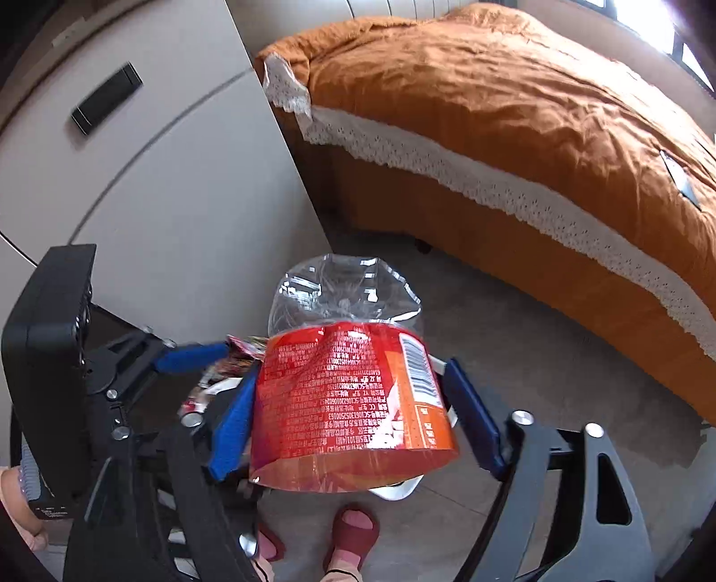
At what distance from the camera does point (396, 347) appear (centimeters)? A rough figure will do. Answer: 9 cm
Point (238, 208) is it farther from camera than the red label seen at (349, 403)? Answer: yep
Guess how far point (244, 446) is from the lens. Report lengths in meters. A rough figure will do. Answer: 0.08 m
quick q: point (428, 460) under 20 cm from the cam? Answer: yep
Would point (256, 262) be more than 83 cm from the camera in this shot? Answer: nope
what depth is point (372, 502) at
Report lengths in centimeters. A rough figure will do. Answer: 51 cm
